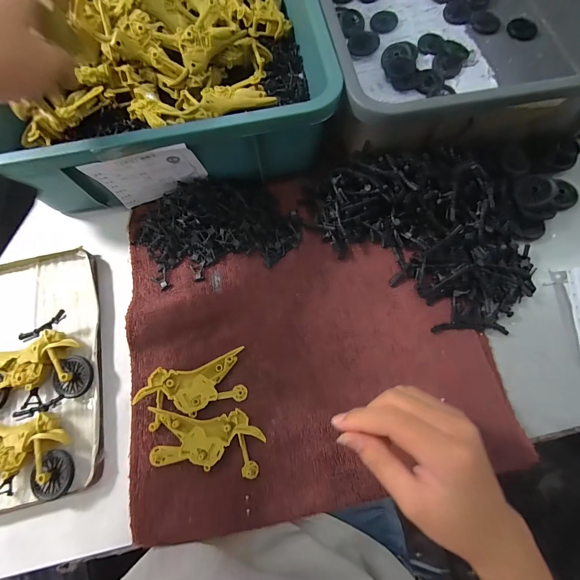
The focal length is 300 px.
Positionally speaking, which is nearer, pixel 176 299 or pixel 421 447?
pixel 421 447

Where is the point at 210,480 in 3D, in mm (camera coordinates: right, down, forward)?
(-69, 167, 260)

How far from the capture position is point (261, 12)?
0.375 meters

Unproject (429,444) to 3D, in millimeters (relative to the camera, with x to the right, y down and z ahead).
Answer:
(82, 91, 175)

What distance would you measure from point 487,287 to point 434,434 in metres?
0.184

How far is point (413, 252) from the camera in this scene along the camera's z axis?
322 millimetres

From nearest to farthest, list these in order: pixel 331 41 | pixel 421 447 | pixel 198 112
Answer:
pixel 421 447 → pixel 331 41 → pixel 198 112

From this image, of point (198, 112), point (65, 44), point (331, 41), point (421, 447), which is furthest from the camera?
point (198, 112)

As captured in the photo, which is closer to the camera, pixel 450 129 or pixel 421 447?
pixel 421 447

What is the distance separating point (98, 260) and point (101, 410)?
16.1 cm

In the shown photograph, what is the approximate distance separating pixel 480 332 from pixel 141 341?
337mm

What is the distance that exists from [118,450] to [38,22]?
0.356 m

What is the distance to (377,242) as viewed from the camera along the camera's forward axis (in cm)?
33.1

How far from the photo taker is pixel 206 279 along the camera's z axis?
0.321 metres

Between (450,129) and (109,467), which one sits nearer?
(109,467)

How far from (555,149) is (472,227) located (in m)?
0.149

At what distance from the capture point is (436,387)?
0.282 metres

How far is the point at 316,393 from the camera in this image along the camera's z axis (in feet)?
0.932

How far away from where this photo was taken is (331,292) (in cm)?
31.4

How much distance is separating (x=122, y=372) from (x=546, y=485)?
28.83 inches

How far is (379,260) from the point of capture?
0.325 metres

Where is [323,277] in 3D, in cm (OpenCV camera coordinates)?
(3.6, -1.3, 31.8)

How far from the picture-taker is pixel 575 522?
0.511 metres
